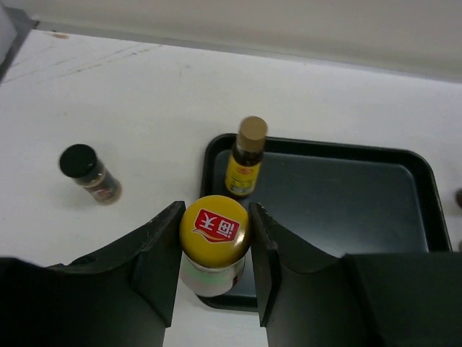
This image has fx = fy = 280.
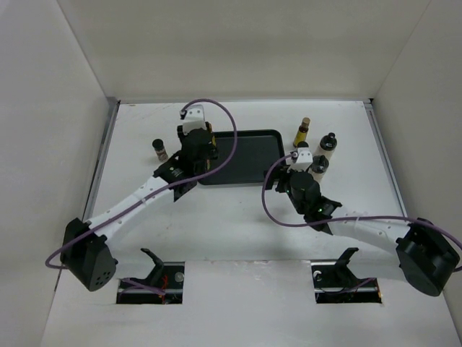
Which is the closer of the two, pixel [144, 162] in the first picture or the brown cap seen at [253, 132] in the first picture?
The brown cap seen at [253, 132] in the first picture
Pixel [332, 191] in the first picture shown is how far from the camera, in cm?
42.0 cm
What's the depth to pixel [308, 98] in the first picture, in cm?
48.6 cm
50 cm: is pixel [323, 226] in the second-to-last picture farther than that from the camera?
No
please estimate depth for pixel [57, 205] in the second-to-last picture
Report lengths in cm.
39.0 cm
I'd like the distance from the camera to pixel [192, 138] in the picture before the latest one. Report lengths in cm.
44.3 cm
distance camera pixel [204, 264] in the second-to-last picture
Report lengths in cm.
11.6 cm
